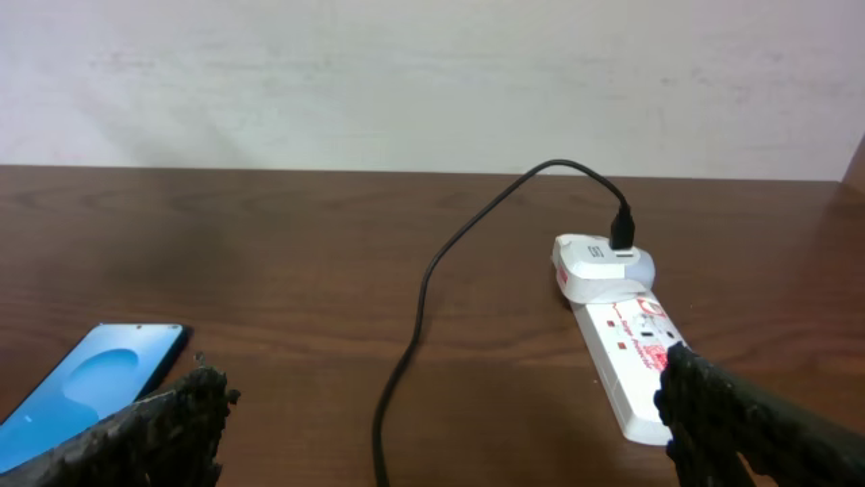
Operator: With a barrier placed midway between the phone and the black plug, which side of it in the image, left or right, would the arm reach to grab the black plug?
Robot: Right.
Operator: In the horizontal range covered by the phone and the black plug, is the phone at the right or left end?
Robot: Left.
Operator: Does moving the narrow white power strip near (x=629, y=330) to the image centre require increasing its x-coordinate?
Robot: No.
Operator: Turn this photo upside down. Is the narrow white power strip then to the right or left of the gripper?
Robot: Left.
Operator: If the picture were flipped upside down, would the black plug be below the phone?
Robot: Yes.
